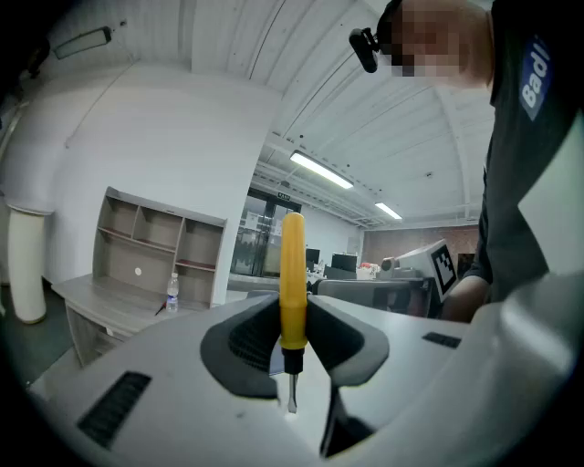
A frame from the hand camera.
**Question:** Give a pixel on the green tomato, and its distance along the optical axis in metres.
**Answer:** This image doesn't seem to have a green tomato in it.

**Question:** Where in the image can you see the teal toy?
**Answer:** I'd need a view that shows the teal toy, and this one doesn't.

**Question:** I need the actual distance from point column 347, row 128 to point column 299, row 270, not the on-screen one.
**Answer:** 2.07 m

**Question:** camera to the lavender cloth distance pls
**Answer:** I can't spot any lavender cloth.

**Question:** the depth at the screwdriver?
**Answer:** 0.10 m

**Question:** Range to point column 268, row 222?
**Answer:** 3.67 m

